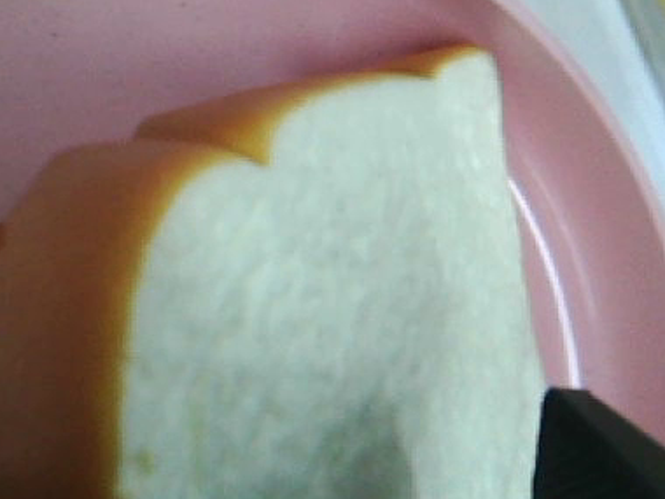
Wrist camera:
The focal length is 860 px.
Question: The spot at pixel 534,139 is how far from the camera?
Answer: 19.1 centimetres

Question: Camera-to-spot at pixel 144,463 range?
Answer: 7.8 centimetres

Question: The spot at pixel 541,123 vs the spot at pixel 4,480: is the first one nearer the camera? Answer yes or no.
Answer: no

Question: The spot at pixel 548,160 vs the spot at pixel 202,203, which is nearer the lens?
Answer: the spot at pixel 202,203

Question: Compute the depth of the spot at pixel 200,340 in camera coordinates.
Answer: 8.4 centimetres

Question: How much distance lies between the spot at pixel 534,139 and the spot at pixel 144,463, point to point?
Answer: 13.6 centimetres

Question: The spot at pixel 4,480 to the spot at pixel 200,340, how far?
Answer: 2.2 centimetres

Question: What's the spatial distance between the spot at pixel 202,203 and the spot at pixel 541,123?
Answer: 12.1 centimetres

